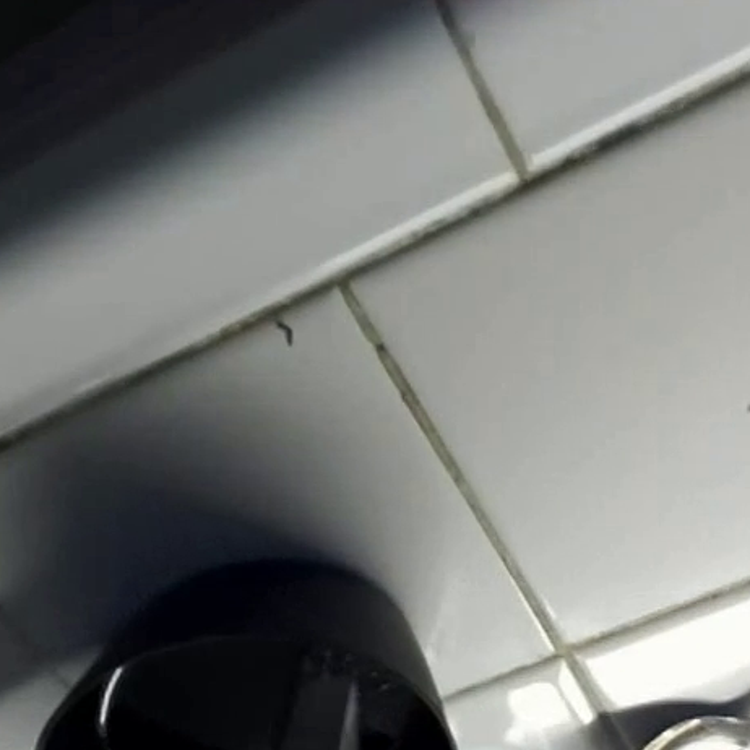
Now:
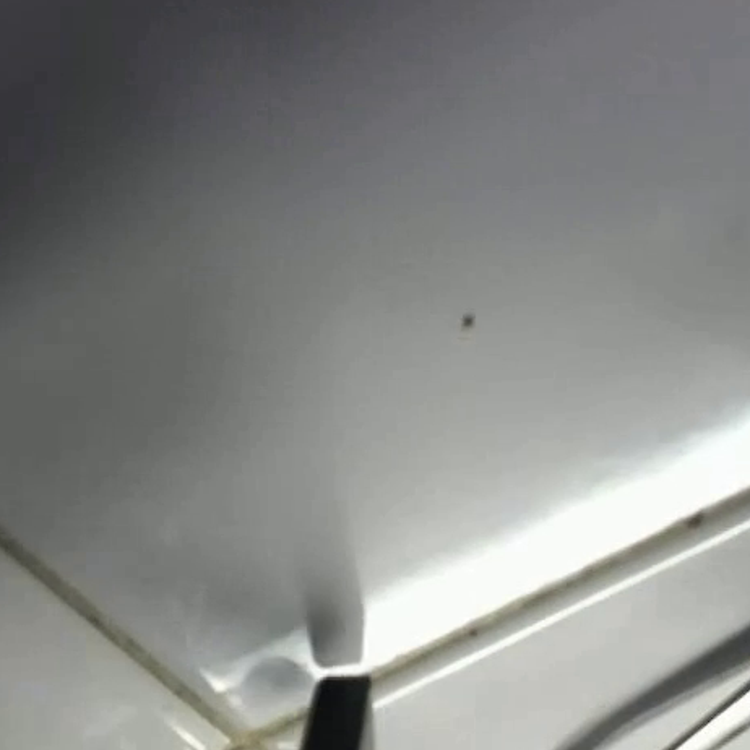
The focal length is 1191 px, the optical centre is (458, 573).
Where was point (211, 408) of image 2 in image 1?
[604, 441]
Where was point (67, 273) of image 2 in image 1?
[554, 363]
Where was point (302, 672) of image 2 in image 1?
[609, 611]
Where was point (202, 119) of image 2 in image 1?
[642, 297]
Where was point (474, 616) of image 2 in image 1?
[718, 585]
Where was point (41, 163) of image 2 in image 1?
[560, 310]
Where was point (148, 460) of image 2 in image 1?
[562, 466]
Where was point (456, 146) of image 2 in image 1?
out of view
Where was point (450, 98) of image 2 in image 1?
out of view
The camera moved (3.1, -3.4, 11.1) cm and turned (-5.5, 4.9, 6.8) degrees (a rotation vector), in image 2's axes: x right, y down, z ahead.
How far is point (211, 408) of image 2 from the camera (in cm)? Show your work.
In image 1: (604, 441)
Lens distortion: small
Corrected for the turn = (604, 441) rotated by (5.5, -4.9, -6.8) degrees = (479, 314)
Shift in x = 479 − 211 = 268 px
Pixels from centre = 479 − 458 = 21 px
Depth = (focal length × move right − pixels from centre × move ahead) ÷ shift = (1191 × 3.1 − 21 × 11.1) ÷ 268 = (3692.1 − 233.1) ÷ 268 = 3459 ÷ 268 = 12.9 cm
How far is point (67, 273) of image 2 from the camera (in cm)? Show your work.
In image 1: (554, 363)
Lens distortion: small
Corrected for the turn = (554, 363) rotated by (5.5, -4.9, -6.8) degrees = (420, 239)
Shift in x = 420 − 67 = 353 px
Pixels from centre = 420 − 458 = -38 px
Depth = (focal length × move right − pixels from centre × move ahead) ÷ shift = (1191 × 3.1 − (-38) × 11.1) ÷ 353 = (3692.1 − (-421.8)) ÷ 353 = 4113.9 ÷ 353 = 11.7 cm
